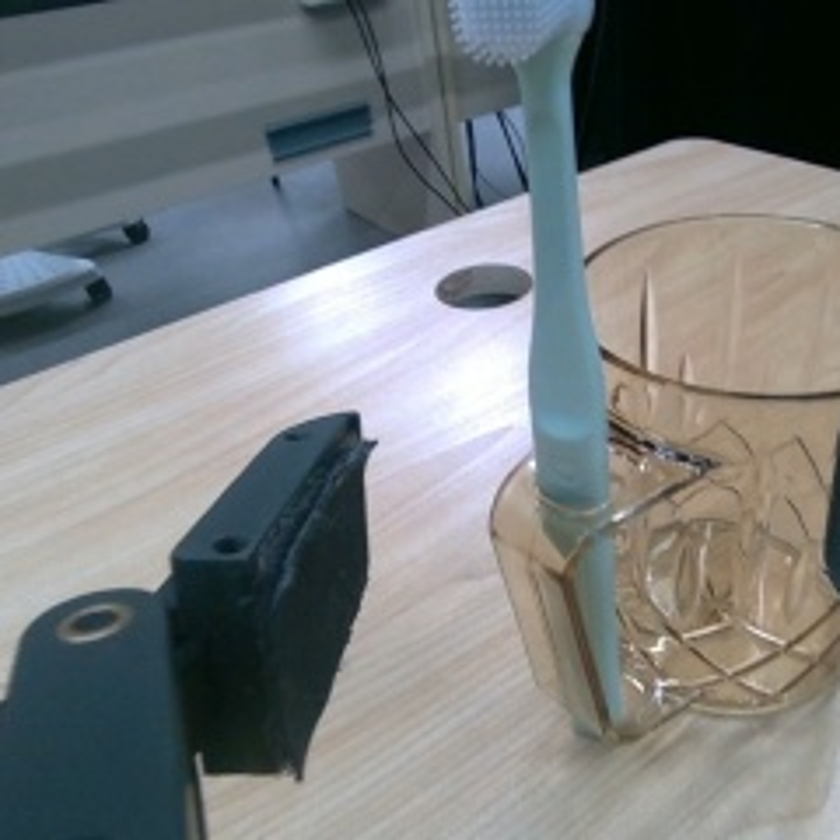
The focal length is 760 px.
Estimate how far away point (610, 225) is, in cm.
43.5
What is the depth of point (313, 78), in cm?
137.1
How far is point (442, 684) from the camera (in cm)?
20.3
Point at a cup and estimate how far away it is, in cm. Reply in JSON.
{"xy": [778, 323], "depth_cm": 19.3}
